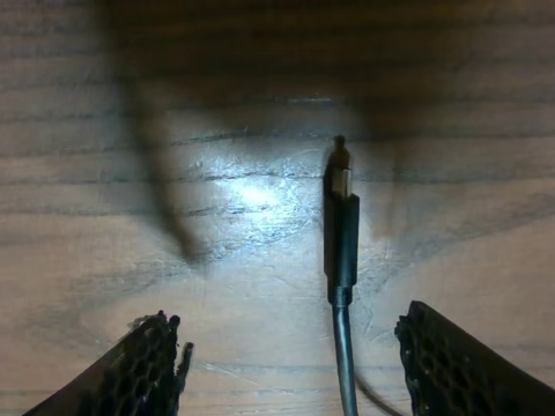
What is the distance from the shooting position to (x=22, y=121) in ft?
0.285

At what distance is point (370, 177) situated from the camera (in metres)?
0.097

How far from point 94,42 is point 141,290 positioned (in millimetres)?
74

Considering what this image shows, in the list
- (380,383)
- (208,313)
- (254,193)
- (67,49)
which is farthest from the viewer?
(380,383)

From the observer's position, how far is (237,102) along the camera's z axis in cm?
8.6

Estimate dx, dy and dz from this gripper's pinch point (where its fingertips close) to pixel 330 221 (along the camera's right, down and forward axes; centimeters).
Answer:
(1.4, -3.1, 0.2)

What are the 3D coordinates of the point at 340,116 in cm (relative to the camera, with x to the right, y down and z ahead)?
(1.5, -2.2, 8.8)

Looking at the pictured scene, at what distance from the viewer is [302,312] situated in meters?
0.125

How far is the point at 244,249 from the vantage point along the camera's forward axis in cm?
11.0

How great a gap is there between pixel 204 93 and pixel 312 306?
0.249ft

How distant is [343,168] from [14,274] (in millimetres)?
104

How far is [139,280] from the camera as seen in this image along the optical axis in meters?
0.116

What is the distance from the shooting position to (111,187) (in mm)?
98

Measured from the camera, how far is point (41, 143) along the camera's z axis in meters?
0.090

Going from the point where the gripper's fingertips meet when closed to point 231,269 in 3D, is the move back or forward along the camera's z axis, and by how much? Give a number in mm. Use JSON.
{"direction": "forward", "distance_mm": 19}

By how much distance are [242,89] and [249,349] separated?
9.3 cm

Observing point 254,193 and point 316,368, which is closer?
point 254,193

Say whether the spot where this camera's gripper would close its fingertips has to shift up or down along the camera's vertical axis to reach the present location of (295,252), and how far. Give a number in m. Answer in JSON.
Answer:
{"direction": "up", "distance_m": 0.021}

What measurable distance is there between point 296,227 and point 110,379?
0.059 m

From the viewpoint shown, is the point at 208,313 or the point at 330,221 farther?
the point at 208,313

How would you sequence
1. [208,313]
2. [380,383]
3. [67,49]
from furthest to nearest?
1. [380,383]
2. [208,313]
3. [67,49]

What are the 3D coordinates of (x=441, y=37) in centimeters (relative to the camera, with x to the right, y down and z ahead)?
(3.5, -3.6, 7.9)

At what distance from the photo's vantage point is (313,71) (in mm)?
82

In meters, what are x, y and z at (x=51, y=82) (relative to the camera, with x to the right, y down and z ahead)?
(-0.050, -0.028, 0.082)

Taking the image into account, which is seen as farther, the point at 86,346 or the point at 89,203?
the point at 86,346

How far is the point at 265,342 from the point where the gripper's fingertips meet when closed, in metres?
0.041
